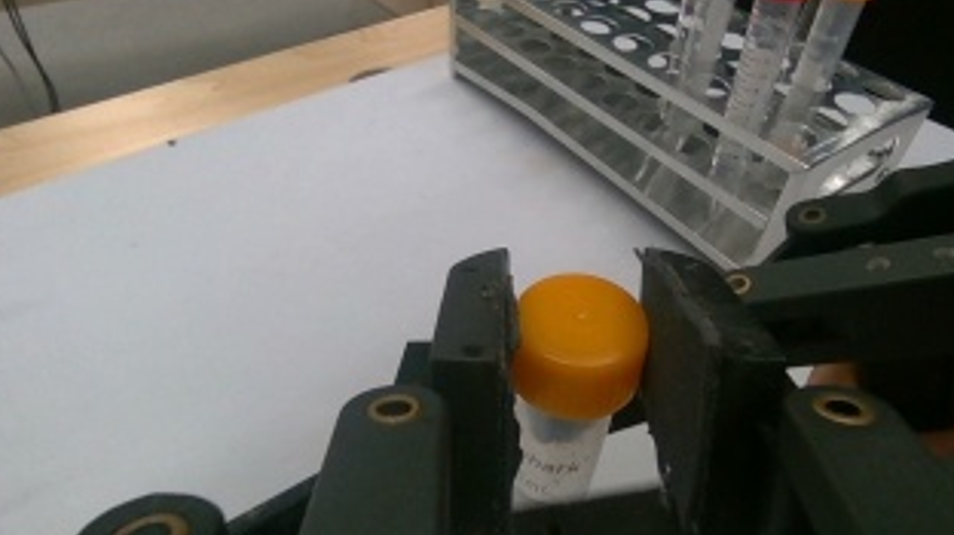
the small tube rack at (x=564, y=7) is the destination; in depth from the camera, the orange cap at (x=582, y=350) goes farther
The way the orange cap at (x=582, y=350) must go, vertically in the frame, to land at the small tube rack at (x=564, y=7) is up.
